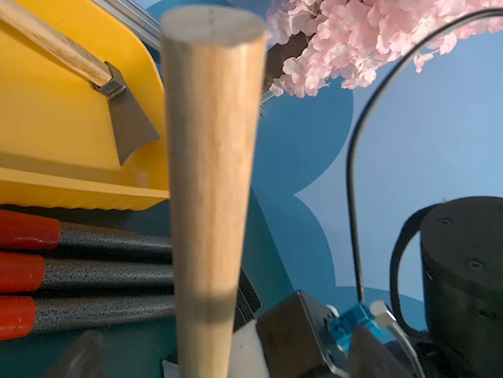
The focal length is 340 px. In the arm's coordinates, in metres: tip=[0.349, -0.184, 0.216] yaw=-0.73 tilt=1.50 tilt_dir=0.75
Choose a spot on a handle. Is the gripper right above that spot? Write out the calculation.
Handle: pixel (206, 148)
Going straight down, the gripper lands at: (218, 337)
Gap right in the picture ≈ -0.050 m
Gap up in the picture ≈ -0.002 m
Picture right, in the arm's axes = (cos(yaw), sin(yaw)) = (cos(-0.73), sin(-0.73)) = (0.745, -0.667)
Picture up, in the arm's axes = (-sin(yaw), cos(yaw)) = (0.667, 0.745)
Move = gap right · picture right + gap up · picture up = -0.050 · (0.745, -0.667) + (-0.002) · (0.667, 0.745) = (-0.039, 0.032) m
New position = tip + move = (0.349, -0.184) + (-0.039, 0.032) = (0.310, -0.152) m
Distance to move = √((-0.039)² + 0.032²) = 0.050 m
Lined up (within 0.02 m)? 0.050 ≥ 0.02, so no
